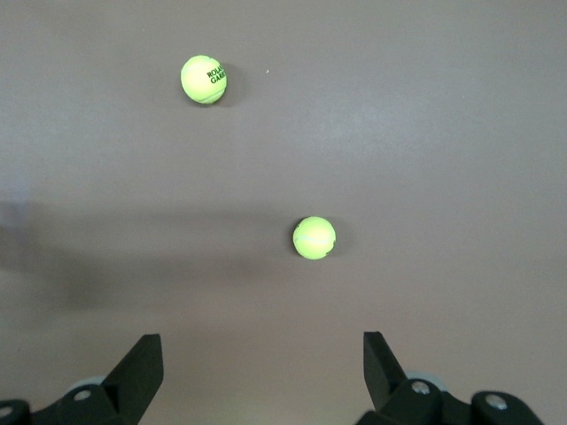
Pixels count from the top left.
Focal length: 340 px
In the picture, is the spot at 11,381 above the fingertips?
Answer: no
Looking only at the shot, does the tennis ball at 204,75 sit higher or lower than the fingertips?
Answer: higher
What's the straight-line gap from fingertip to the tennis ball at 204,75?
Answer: 43.5 cm
